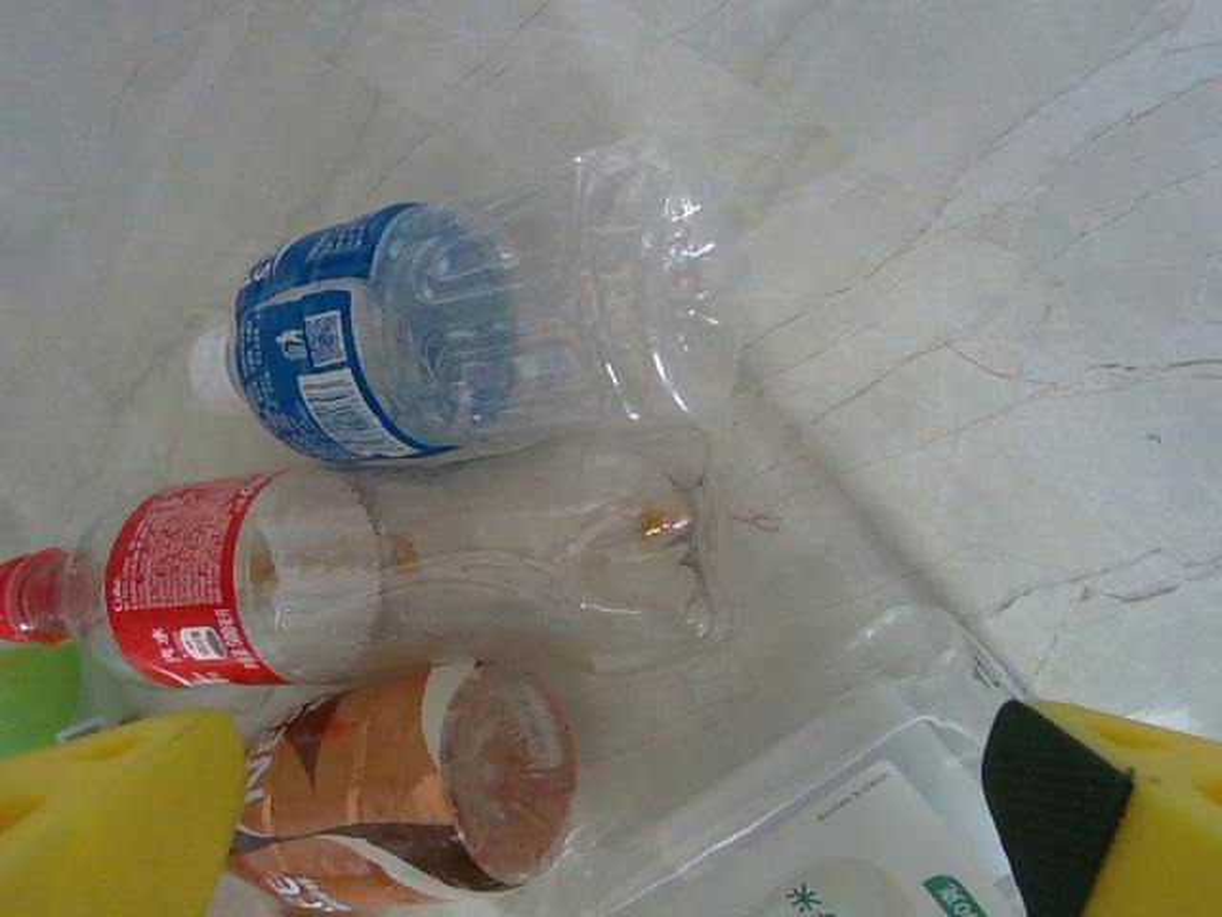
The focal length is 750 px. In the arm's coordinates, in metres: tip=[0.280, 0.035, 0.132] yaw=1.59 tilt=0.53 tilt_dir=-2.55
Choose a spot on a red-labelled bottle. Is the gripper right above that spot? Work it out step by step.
Red-labelled bottle: at (382, 583)
Spot straight below the gripper: (719, 607)
Offset right in the picture ≈ -0.086 m
Offset up in the picture ≈ 0.002 m
Picture right, in the arm's axes = (cos(yaw), sin(yaw)) = (cos(1.59), sin(1.59)) = (-0.019, 1.000)
Picture up, in the arm's axes = (-sin(yaw), cos(yaw)) = (-1.000, -0.019)
Move = offset right × picture right + offset up × picture up = -0.086 × (-0.019, 1.000) + 0.002 × (-1.000, -0.019) = (0.000, -0.086) m
New position = tip + move = (0.280, 0.035) + (0.000, -0.086) = (0.280, -0.051) m
Length of the move = √(0.000² + (-0.086)²) = 0.086 m
Lined up (within 0.02 m)? 0.086 ≥ 0.02, so no
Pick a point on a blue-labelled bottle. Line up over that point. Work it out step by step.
Blue-labelled bottle: at (440, 335)
Spot straight below the gripper: (719, 607)
Offset right in the picture ≈ -0.056 m
Offset up in the picture ≈ 0.061 m
Picture right, in the arm's axes = (cos(yaw), sin(yaw)) = (cos(1.59), sin(1.59)) = (-0.019, 1.000)
Picture up, in the arm's axes = (-sin(yaw), cos(yaw)) = (-1.000, -0.019)
Move = offset right × picture right + offset up × picture up = -0.056 × (-0.019, 1.000) + 0.061 × (-1.000, -0.019) = (-0.060, -0.057) m
New position = tip + move = (0.280, 0.035) + (-0.060, -0.057) = (0.220, -0.022) m
Length of the move = √((-0.060)² + (-0.057)²) = 0.083 m
Lined up already (within 0.02 m)? 0.083 ≥ 0.02, so no
